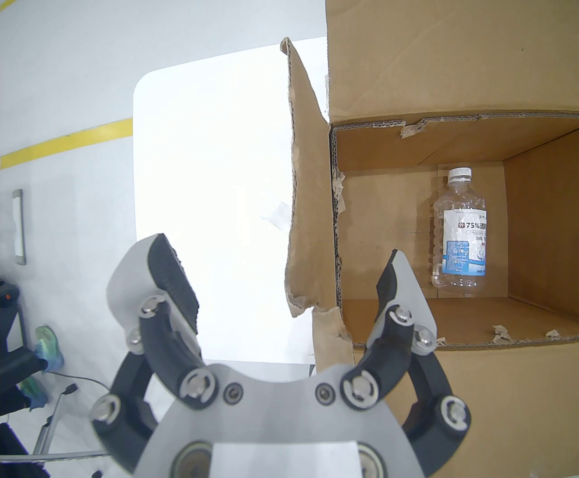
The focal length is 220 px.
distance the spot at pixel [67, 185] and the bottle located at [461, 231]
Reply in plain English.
Taking depth into account, the spot at pixel [67, 185] and the bottle located at [461, 231] are 69.3 inches apart.
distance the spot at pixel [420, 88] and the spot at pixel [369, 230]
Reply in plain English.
Taking depth into account, the spot at pixel [420, 88] and the spot at pixel [369, 230] are 8.4 inches apart.
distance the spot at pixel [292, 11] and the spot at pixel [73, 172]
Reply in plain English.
Taking depth into account, the spot at pixel [292, 11] and the spot at pixel [73, 172] are 57.0 inches apart.
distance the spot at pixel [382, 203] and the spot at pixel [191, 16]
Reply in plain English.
Taking depth into account, the spot at pixel [382, 203] and the spot at pixel [191, 16] are 57.7 inches apart.
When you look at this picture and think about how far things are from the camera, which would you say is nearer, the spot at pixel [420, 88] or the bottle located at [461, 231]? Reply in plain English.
Of the spot at pixel [420, 88] and the bottle located at [461, 231], the one in front from the camera's view is the spot at pixel [420, 88].
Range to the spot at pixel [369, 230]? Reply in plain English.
The z-distance from the camera to the spot at pixel [369, 230] is 14.4 inches.
